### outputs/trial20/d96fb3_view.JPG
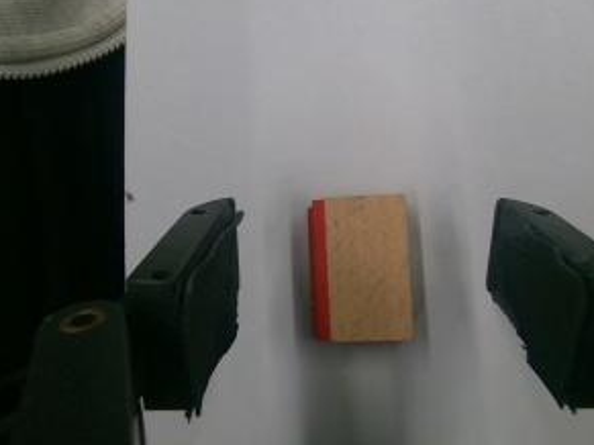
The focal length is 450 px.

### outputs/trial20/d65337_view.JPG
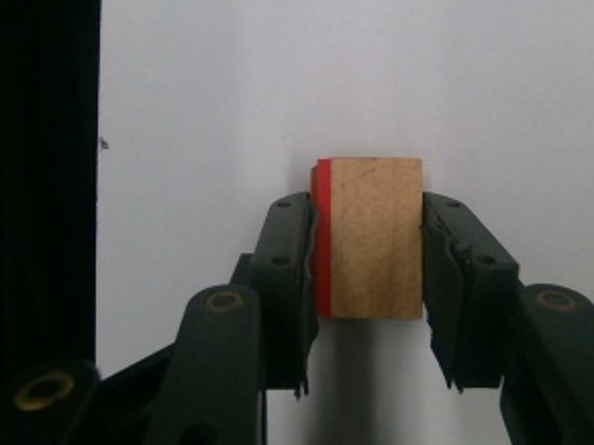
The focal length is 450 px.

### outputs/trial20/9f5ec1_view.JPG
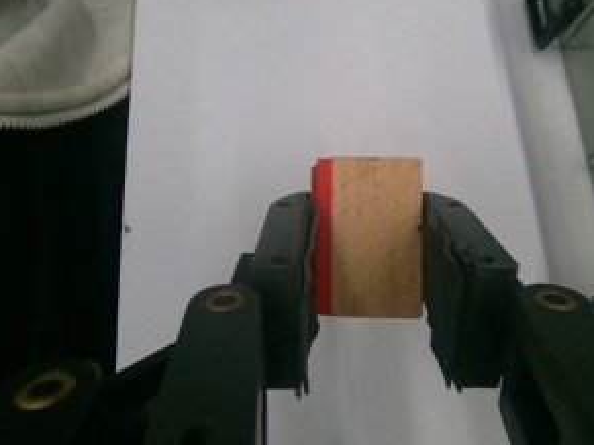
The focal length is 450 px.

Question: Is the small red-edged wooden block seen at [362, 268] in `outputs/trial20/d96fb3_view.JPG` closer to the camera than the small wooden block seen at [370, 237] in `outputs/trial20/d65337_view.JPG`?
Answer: no

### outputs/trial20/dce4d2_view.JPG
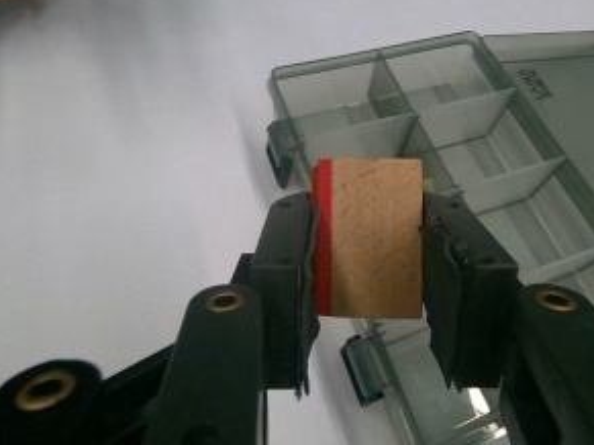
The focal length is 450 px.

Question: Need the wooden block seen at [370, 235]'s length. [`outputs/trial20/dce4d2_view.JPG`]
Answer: roughly 3.0 centimeters

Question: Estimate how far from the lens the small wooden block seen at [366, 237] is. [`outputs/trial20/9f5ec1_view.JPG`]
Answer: roughly 8.2 centimeters

